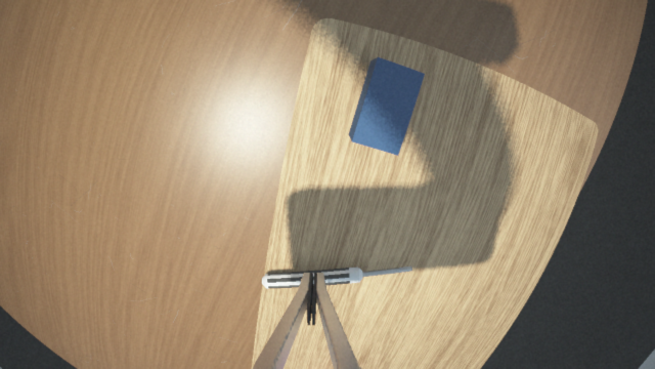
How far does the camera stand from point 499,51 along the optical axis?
176mm

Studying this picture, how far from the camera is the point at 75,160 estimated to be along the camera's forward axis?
19.9 cm

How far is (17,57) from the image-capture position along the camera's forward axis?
0.539ft

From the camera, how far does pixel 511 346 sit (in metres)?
1.308

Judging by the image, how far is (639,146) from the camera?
0.946 meters

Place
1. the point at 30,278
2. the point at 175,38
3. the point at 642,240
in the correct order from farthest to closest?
the point at 642,240, the point at 30,278, the point at 175,38

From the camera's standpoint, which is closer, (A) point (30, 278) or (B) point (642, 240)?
(A) point (30, 278)

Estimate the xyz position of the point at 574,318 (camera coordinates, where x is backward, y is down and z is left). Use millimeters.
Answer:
(-1278, 804, -1488)

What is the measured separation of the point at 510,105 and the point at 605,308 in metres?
2.192

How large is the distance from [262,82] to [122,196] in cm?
14.8

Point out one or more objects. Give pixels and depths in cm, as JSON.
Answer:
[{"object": "block", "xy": [385, 106], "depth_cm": 16.3}, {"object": "screwdriver", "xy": [330, 276], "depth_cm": 21.7}]

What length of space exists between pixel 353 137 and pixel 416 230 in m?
0.093

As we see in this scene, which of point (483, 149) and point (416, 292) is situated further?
point (416, 292)

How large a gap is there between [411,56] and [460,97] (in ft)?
0.142

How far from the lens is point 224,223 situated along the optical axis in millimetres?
216

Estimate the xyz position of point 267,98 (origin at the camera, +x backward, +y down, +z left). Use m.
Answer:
(-0.188, -0.055, 0.039)

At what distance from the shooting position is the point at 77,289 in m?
0.244

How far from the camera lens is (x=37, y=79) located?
6.83 inches
